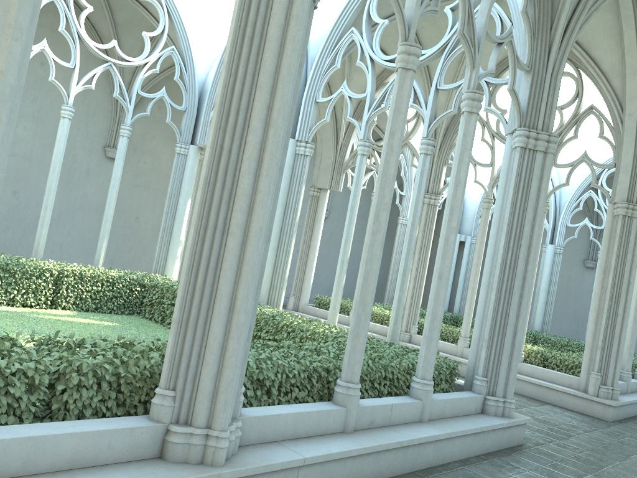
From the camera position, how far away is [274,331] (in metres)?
8.90

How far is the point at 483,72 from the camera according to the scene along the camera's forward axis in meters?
6.47

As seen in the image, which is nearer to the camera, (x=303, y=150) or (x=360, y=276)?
(x=360, y=276)

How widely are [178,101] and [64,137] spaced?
22.5 feet

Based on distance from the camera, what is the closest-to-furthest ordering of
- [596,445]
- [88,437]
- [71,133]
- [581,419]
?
1. [88,437]
2. [596,445]
3. [581,419]
4. [71,133]

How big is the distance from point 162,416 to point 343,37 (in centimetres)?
836

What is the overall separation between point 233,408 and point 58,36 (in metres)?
14.2

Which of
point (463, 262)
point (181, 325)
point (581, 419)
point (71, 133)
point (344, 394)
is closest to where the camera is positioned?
point (181, 325)

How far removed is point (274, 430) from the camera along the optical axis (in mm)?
4450

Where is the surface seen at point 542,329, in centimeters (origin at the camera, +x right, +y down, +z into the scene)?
(797, 323, 1967)

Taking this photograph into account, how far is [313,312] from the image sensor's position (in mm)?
15905

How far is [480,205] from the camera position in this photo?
72.7 ft

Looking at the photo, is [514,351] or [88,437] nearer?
[88,437]

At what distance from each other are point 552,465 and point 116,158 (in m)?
10.1

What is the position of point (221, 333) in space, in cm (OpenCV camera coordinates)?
(-67, 65, 381)

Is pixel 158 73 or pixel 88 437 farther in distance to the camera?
pixel 158 73

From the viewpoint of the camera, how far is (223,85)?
386 centimetres

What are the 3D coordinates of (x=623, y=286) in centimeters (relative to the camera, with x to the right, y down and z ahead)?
(578, 90, 1044)

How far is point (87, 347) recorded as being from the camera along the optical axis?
4.25m

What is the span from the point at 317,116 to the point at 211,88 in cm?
431

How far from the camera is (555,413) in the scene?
9824 millimetres

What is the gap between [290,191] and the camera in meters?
10.4

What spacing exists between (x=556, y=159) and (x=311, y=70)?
223 inches
